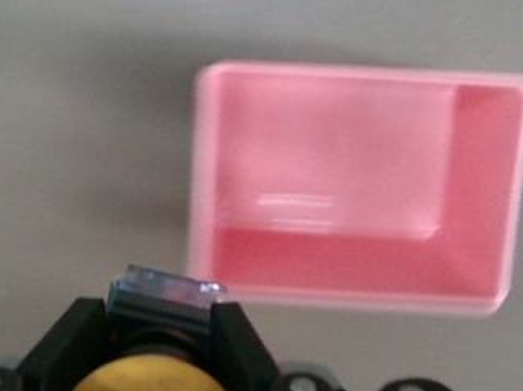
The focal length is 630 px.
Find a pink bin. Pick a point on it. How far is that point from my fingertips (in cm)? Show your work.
Where the fingertips would meet: at (162, 335), depth ≈ 16.4 cm
Pink bin: at (355, 186), depth ≈ 34.9 cm
Forward = object depth − fingertip depth = 34.9 − 16.4 = 18.5 cm
Right of the fingertips ≈ 9.6 cm
Down from the fingertips ≈ -1.6 cm
Distance = √(forward² + right² + down²) = √(18.5² + 9.6² + (-1.6)²) = 20.9 cm
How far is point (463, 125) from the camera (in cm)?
33.1
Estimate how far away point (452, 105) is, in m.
0.34
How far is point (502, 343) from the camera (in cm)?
36.5
